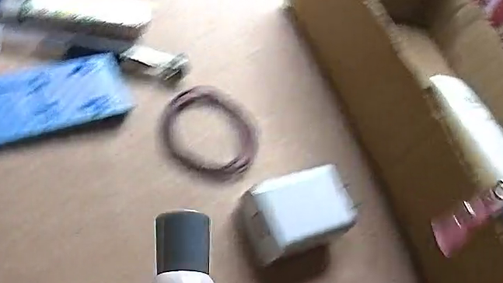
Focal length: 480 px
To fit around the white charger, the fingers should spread 3.8cm.
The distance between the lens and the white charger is 21.9cm.
